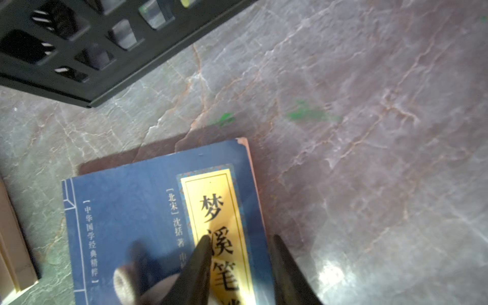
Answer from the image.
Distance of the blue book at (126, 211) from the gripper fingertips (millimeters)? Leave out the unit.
76

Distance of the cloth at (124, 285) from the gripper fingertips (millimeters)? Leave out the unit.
67

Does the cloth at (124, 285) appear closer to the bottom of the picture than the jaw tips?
yes

